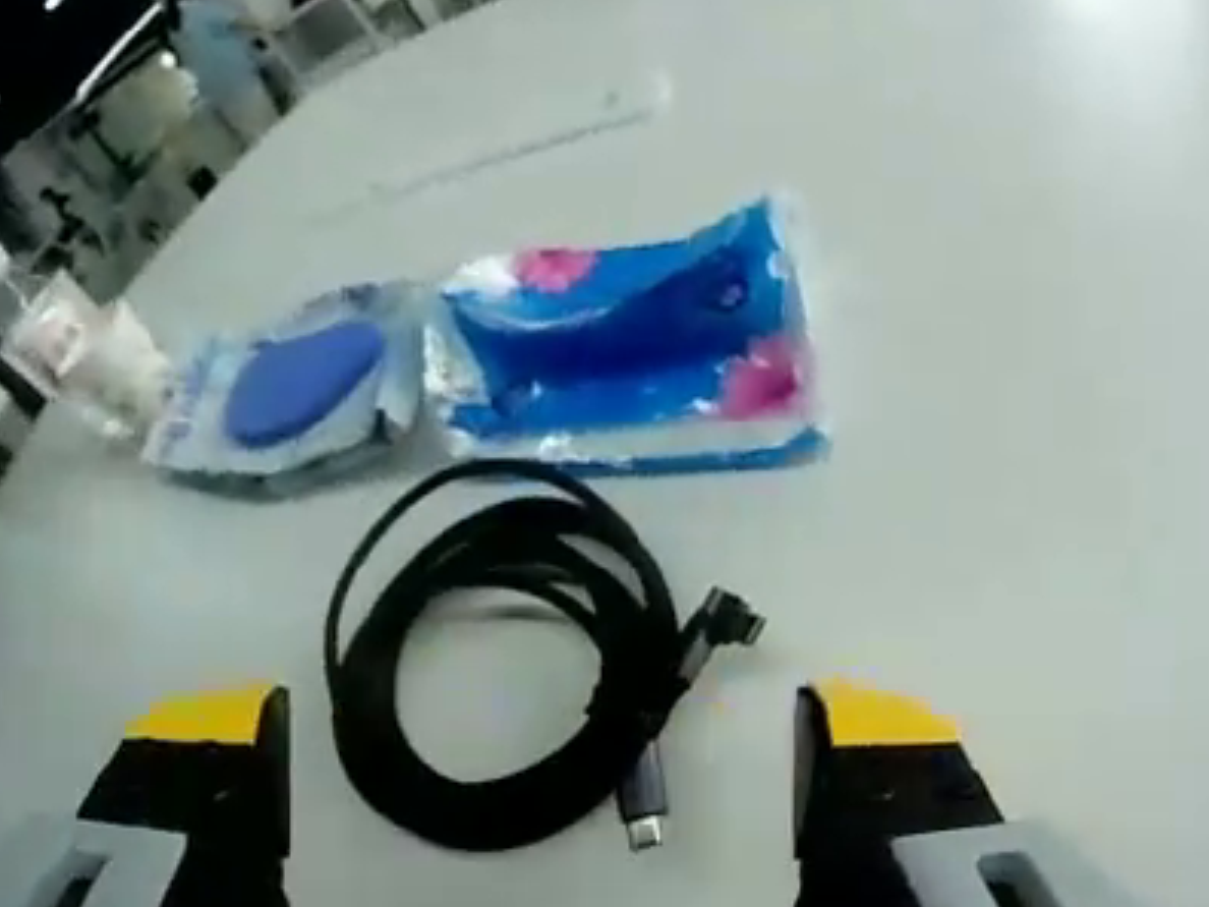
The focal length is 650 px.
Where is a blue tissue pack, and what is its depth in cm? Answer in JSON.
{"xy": [651, 358], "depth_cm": 21.4}
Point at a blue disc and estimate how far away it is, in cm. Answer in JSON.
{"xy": [297, 377], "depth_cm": 31.6}
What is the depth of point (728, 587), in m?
0.160
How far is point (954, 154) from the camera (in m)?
0.219
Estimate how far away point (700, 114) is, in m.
0.330
